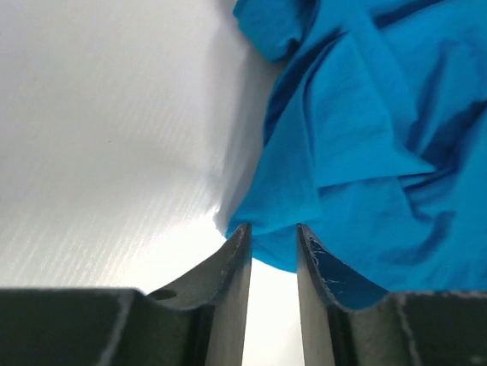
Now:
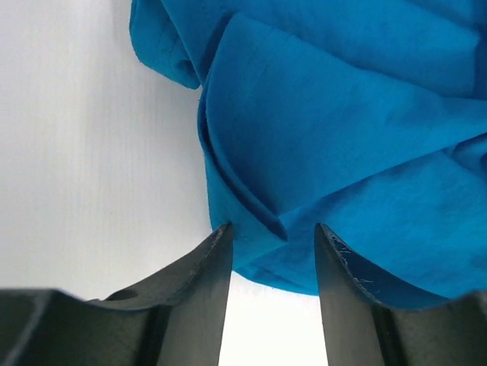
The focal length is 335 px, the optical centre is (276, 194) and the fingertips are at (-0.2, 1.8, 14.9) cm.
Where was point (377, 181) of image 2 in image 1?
[355, 186]
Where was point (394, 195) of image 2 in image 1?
[360, 199]
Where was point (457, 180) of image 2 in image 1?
[399, 198]
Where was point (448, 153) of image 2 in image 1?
[398, 180]
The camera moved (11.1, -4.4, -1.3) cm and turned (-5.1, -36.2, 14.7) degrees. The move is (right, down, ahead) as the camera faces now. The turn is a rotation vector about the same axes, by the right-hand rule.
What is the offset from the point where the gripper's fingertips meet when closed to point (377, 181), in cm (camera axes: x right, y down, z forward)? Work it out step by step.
Match in image 1: (355, 186)
Lens distortion: small
Corrected for the turn = (355, 186) rotated by (5.1, 36.2, -14.7) degrees = (654, 77)
Parallax in x = 654 - 377 = 277 px
Pixels from centre = 654 - 276 = 378 px
Depth = (focal length * move right - pixels from centre * move ahead) / parallax = (335 * 11.1 - 378 * (-1.3)) / 277 = (3718.5 - (-491.4)) / 277 = 4209.9 / 277 = 15.2 cm
Right of the camera = (x - centre x) * depth / focal length = (377 - 276) * 15.2 / 335 = 4.6 cm
Down from the camera = (y - centre y) * depth / focal length = (181 - 194) * 15.2 / 335 = -0.6 cm
Offset = (right, down, depth) - fingertips = (4.6, -0.6, 15.2) - (-0.2, 1.8, 14.9) = (4.8, -2.4, 0.3) cm
Is that point where the fingertips would close? no
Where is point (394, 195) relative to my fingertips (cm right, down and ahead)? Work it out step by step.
Match in image 1: (360, 199)
Lens distortion: small
Corrected for the turn = (360, 199) rotated by (5.1, 36.2, -14.7) degrees = (670, 93)
Parallax in x = 670 - 394 = 276 px
Pixels from centre = 670 - 276 = 394 px
Depth = (focal length * move right - pixels from centre * move ahead) / parallax = (335 * 11.1 - 394 * (-1.3)) / 276 = (3718.5 - (-512.2)) / 276 = 4230.7 / 276 = 15.3 cm
Right of the camera = (x - centre x) * depth / focal length = (394 - 276) * 15.3 / 335 = 5.4 cm
Down from the camera = (y - centre y) * depth / focal length = (195 - 194) * 15.3 / 335 = 0.0 cm
Offset = (right, down, depth) - fingertips = (5.4, 0.0, 15.3) - (-0.2, 1.8, 14.9) = (5.6, -1.8, 0.4) cm
Is that point where the fingertips would close? no
